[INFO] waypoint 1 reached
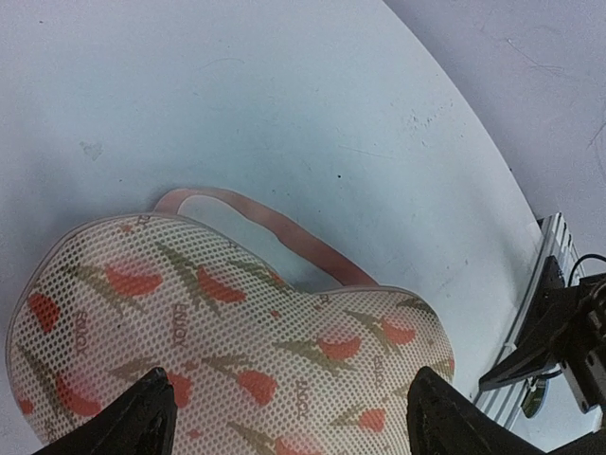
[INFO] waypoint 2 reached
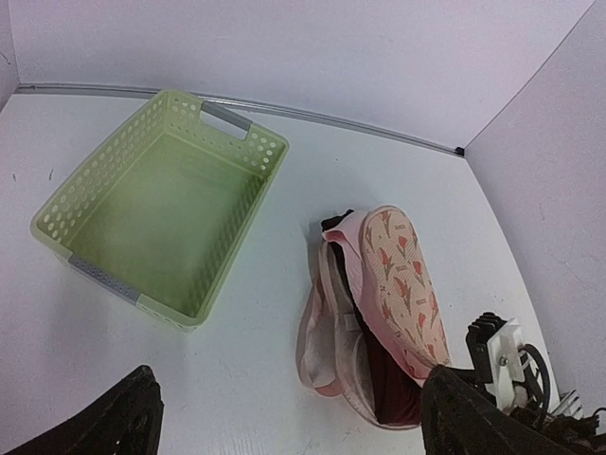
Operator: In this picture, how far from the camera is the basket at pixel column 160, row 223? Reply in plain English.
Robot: The depth is 16 inches.
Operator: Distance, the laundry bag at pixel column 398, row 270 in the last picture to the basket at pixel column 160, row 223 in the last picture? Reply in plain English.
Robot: Best guess: 13 inches.
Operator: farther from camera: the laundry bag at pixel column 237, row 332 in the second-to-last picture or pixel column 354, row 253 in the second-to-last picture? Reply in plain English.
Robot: My answer is pixel column 354, row 253 in the second-to-last picture.
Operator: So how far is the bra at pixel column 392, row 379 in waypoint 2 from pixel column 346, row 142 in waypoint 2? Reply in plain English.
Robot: About 18 inches.
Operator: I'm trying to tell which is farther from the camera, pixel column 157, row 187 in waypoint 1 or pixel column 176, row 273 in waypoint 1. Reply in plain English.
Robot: Pixel column 157, row 187 in waypoint 1, it's more distant.
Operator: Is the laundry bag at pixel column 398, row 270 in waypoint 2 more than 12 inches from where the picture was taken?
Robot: yes
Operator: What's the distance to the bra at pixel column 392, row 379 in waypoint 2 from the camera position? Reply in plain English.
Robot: Depth: 13 inches.
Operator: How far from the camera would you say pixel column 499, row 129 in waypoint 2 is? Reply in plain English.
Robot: Its depth is about 30 inches.
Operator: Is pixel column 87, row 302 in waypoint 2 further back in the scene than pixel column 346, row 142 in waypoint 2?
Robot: no
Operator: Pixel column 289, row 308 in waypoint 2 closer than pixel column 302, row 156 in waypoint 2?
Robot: yes
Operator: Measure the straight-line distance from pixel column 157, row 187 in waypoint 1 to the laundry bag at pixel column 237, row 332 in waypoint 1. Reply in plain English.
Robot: That's roughly 5 inches.
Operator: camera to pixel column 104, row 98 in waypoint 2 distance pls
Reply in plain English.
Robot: Roughly 19 inches.
